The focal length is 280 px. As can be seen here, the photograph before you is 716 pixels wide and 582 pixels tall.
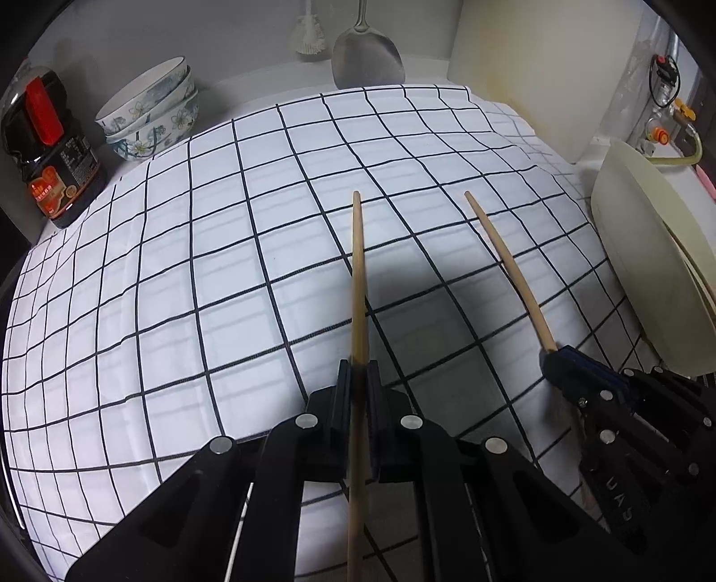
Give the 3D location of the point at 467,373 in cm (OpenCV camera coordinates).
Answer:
(5.7, 3.9, 13.2)

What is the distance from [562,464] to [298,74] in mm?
486

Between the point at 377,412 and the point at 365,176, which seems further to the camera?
the point at 365,176

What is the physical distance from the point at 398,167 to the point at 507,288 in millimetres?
127

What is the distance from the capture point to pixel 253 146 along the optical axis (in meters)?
0.206

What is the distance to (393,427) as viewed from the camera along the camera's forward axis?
77 millimetres

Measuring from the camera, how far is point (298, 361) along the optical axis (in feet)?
0.434

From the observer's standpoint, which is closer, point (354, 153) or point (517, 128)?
point (354, 153)

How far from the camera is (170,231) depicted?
0.169 metres

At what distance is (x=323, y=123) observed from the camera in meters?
0.223

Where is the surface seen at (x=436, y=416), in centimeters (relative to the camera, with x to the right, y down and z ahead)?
(3.9, 5.7, 12.1)

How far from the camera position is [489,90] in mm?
299

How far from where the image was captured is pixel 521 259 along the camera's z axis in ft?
0.551

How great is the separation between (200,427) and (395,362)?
0.107m

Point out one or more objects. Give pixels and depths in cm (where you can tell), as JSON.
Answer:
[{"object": "dark bottle", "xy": [54, 147]}, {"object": "checked cloth", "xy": [179, 268], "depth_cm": 15.4}]

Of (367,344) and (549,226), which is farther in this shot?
(549,226)

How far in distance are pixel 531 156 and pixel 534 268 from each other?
17.7 cm

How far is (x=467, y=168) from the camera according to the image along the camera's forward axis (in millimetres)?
209
